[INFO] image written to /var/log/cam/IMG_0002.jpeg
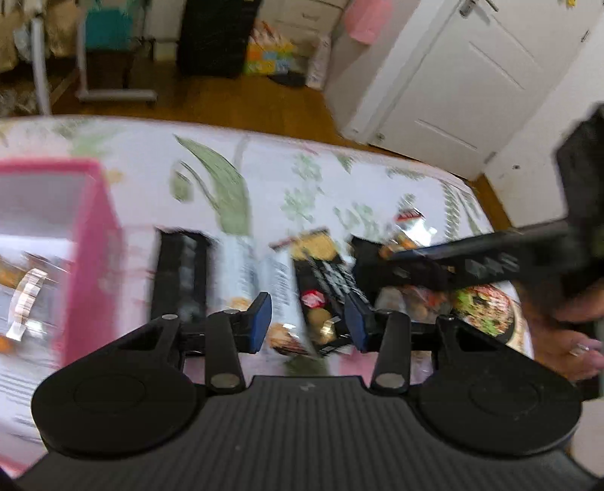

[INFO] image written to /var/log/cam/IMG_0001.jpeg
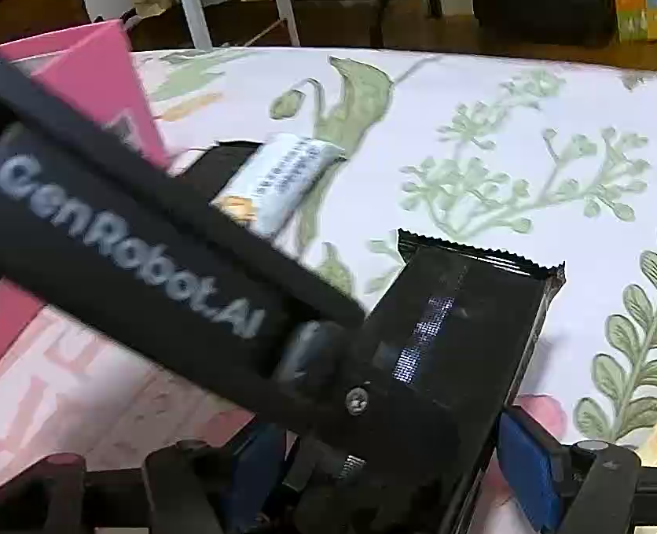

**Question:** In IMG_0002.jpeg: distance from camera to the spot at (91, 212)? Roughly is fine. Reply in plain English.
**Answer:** 133mm from the camera.

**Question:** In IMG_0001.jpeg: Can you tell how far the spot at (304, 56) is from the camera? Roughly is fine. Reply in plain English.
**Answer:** That's 489mm.

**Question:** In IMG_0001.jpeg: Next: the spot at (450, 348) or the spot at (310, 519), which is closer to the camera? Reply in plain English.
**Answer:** The spot at (310, 519), by the look of it.

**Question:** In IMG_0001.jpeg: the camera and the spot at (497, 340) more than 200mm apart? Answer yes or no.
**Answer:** no

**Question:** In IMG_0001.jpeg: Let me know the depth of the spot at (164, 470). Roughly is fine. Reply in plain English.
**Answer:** Depth: 88mm.

